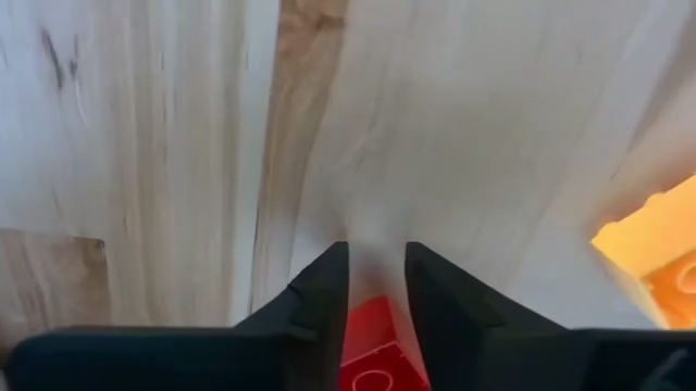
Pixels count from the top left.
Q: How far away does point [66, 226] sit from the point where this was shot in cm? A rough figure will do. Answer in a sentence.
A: The z-distance from the camera to point [66, 226] is 10 cm.
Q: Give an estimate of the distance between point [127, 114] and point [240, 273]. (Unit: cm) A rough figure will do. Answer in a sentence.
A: The vector from point [127, 114] to point [240, 273] has a length of 6 cm.
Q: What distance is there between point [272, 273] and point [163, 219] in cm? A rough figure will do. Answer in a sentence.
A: Between point [272, 273] and point [163, 219], the distance is 4 cm.
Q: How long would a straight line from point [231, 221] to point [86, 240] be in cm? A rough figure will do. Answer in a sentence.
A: The real-world distance between point [231, 221] and point [86, 240] is approximately 4 cm.
